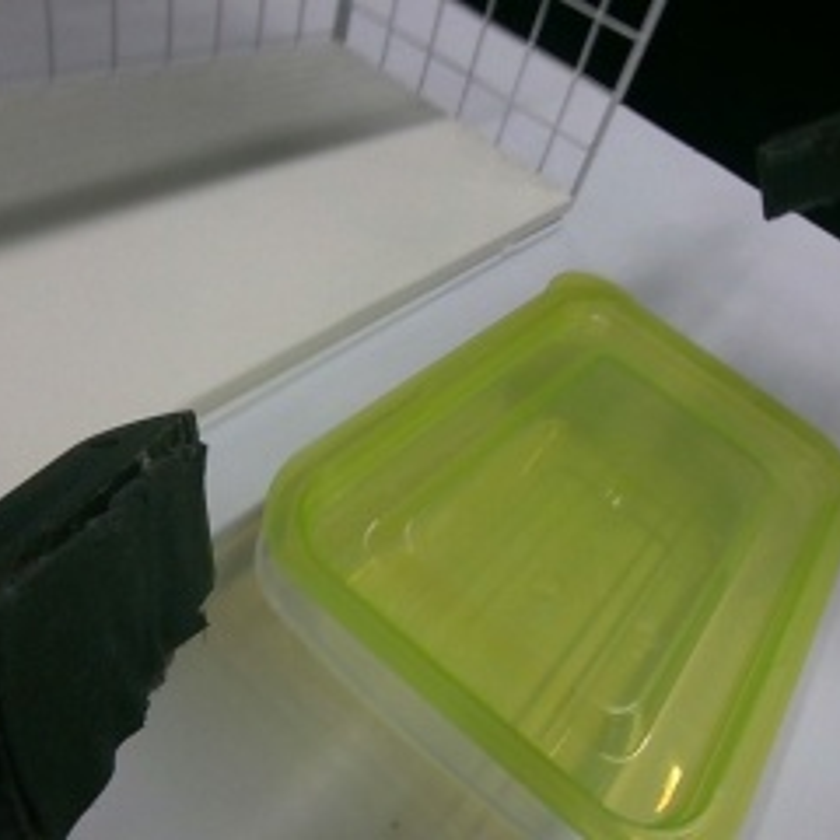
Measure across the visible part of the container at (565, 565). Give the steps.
True size ≈ 10.9 cm
Edge pixels: (371, 404), (786, 719)
Size in the image = √((786 − 371)² + (719 − 404)²) = 521 px
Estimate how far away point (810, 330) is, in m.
0.377
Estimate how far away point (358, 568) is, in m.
0.200
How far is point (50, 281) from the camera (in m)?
0.212
